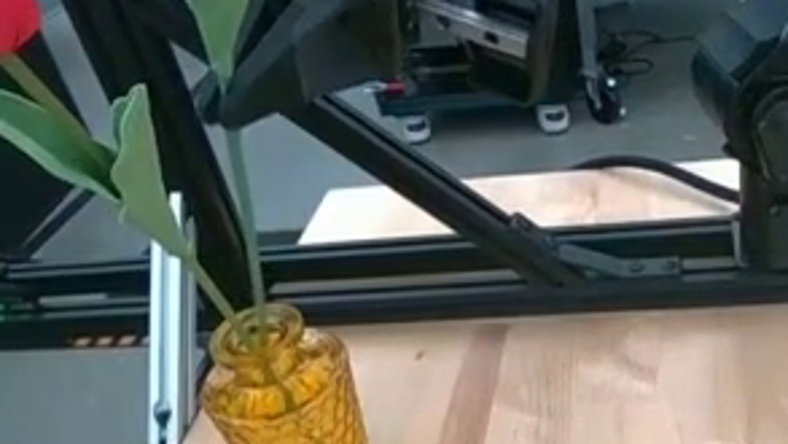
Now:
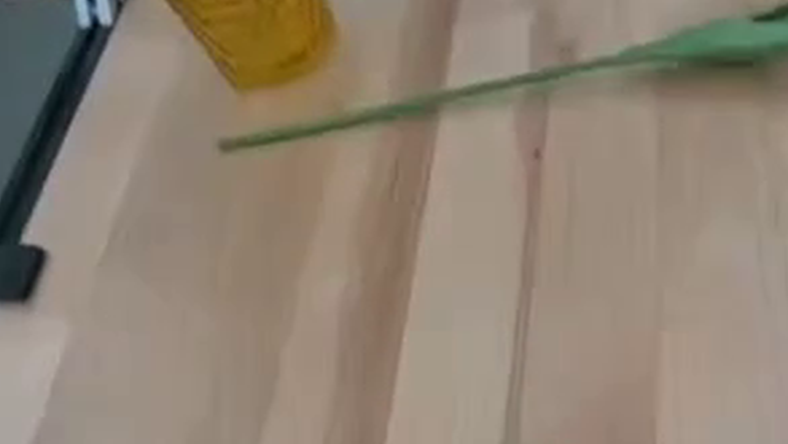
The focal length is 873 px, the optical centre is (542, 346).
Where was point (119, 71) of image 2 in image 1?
out of view
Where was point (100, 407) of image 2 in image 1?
out of view
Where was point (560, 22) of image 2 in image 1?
out of view
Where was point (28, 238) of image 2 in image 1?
out of view
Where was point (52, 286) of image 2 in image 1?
out of view
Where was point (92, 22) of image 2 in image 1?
out of view
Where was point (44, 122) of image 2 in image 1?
out of view
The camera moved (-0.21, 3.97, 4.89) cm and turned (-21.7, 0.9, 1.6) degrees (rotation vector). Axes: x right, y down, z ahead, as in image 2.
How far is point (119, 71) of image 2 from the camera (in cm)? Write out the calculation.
Same point in image 1: out of view, so can't triangulate
Depth: about 42.8 cm
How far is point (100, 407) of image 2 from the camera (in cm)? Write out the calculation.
Same point in image 1: out of view, so can't triangulate
Depth: about 33.1 cm
